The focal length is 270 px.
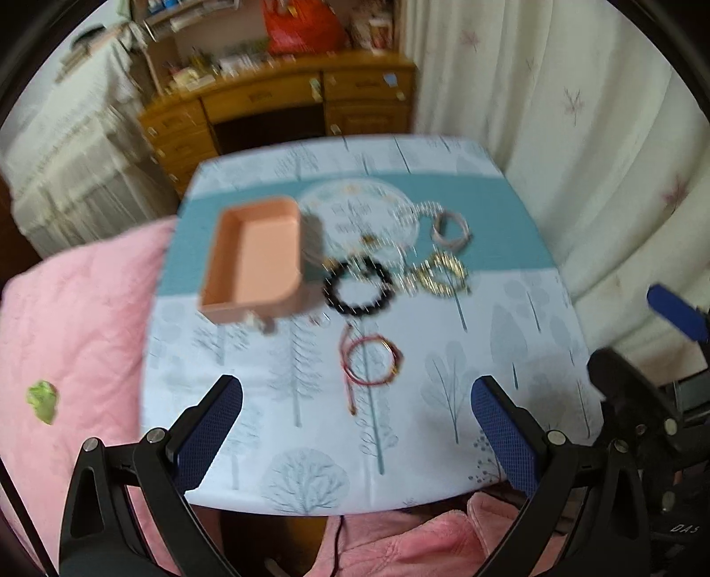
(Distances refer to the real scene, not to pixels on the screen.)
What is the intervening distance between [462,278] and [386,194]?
0.635 feet

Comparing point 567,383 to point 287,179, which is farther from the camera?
point 287,179

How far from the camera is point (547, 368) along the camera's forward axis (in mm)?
294

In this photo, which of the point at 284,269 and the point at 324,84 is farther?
the point at 324,84

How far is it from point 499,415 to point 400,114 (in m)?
1.152

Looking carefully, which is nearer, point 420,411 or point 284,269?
point 420,411

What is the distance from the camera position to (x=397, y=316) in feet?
1.101

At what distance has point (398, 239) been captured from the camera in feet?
1.281

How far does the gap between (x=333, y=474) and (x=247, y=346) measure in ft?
0.605

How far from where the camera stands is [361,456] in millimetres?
262

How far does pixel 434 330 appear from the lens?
12.82 inches

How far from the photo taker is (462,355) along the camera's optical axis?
31.0 centimetres

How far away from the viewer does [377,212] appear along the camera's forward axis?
0.416m

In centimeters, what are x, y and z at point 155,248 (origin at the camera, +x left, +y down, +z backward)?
(51.4, -13.7, -56.3)

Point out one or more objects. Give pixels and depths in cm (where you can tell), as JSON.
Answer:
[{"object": "red cord bracelet", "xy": [371, 360]}, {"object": "black bead bracelet", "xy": [357, 286]}, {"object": "pink band", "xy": [451, 229]}, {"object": "curtain", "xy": [577, 133]}, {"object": "peach tray", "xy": [255, 260], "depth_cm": 37.8}, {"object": "gold bracelet", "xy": [439, 273]}]

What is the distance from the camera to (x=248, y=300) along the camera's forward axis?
34.8 cm

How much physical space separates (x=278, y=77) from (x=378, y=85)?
37.2 cm

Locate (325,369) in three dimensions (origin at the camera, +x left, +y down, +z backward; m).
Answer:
(0.033, 0.078, -0.308)
